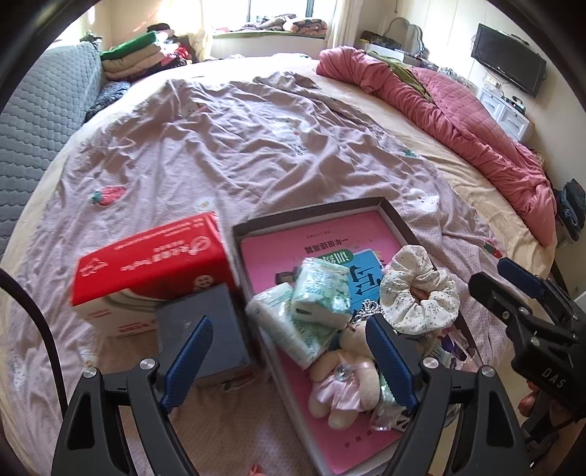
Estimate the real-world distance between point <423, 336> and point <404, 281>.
0.064 meters

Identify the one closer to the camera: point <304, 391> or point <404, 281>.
point <304, 391>

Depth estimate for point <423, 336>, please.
0.180 meters

